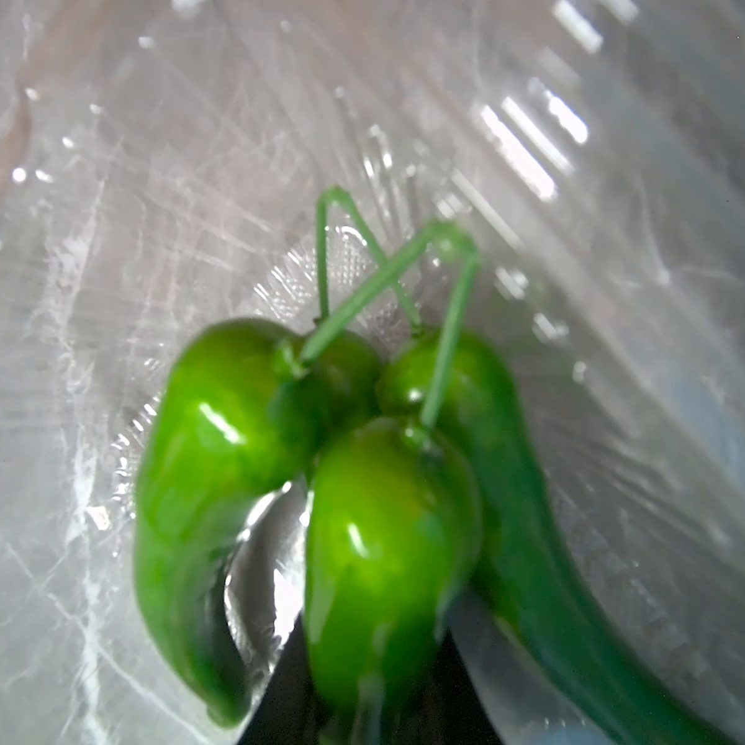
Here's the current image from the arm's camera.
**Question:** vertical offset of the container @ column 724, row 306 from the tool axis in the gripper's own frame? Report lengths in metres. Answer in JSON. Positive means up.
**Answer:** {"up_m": 0.060}

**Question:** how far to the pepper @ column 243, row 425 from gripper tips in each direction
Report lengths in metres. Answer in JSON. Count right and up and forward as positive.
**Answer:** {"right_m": -0.021, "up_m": 0.049, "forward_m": -0.006}

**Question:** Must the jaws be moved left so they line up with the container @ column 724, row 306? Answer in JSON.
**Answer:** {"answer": false}

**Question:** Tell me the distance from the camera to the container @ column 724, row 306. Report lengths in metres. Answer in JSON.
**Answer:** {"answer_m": 0.084}

